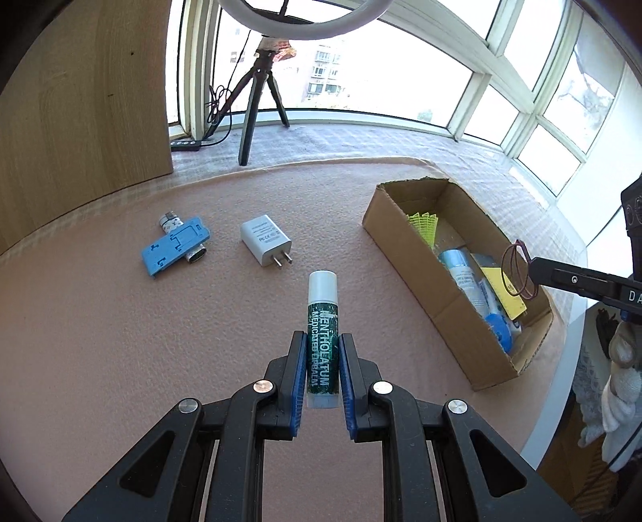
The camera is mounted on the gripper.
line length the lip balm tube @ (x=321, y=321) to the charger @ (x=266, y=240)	143 mm
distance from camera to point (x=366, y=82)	508 mm
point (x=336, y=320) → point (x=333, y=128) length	534 mm
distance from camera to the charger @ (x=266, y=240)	238 mm
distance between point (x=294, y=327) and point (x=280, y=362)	119 mm
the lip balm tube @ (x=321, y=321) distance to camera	119 mm
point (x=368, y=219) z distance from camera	298 mm
